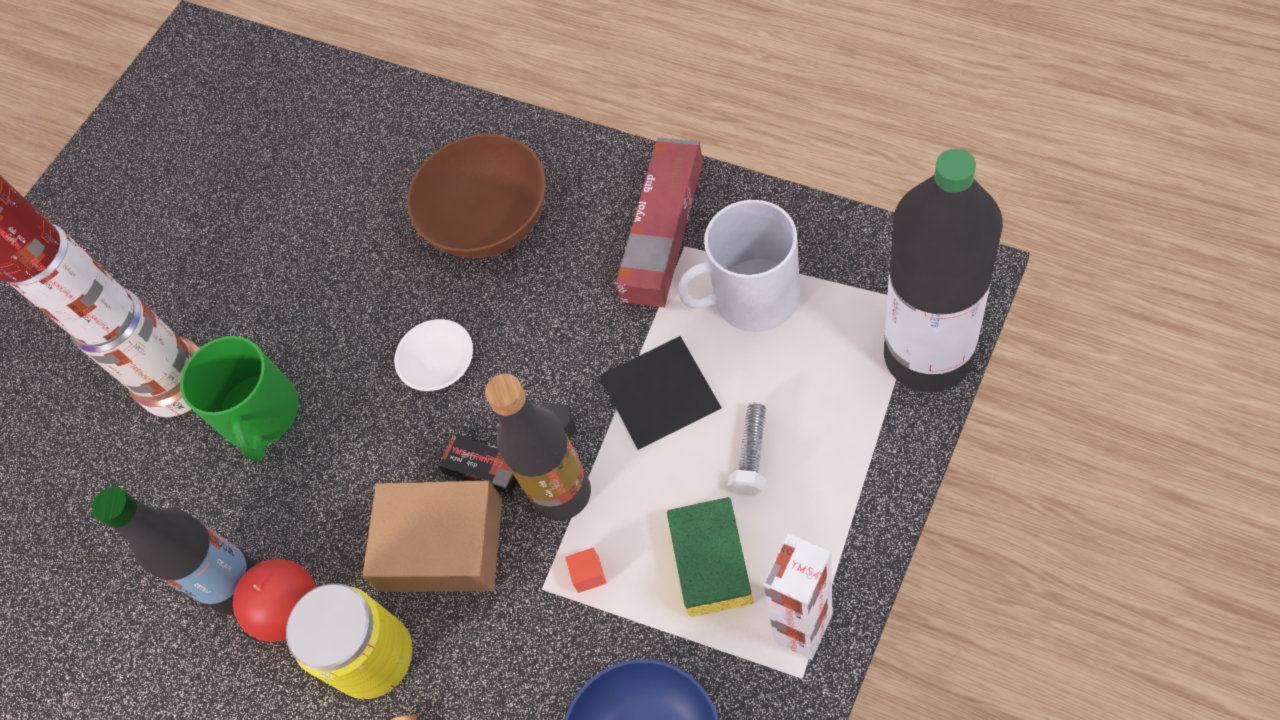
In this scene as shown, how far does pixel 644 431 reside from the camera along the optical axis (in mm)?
1174

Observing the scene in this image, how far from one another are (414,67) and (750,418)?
1.583 metres

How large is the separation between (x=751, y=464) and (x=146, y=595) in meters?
0.620

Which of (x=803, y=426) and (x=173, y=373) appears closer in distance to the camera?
(x=803, y=426)

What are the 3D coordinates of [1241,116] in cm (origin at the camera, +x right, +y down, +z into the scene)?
(107.8, -43.6, 209.9)

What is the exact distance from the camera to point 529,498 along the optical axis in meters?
1.123

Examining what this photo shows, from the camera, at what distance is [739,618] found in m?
1.075

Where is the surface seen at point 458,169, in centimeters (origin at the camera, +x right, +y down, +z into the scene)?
(-20.6, -21.6, 133.0)

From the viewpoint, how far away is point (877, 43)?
2.299 meters

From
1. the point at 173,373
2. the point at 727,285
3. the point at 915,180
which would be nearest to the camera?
the point at 727,285

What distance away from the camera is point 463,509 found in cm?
111.2

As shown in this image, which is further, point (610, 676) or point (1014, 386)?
point (1014, 386)

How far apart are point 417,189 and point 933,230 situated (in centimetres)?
61.1

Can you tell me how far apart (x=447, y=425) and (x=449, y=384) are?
0.043 meters

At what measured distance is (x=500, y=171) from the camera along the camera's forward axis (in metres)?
1.333

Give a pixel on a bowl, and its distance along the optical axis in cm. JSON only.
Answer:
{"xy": [433, 355], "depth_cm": 125.1}

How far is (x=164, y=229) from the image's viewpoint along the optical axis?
139.3cm

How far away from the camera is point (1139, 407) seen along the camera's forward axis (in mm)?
1877

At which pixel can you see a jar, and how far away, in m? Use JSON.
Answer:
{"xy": [349, 641], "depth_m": 1.000}
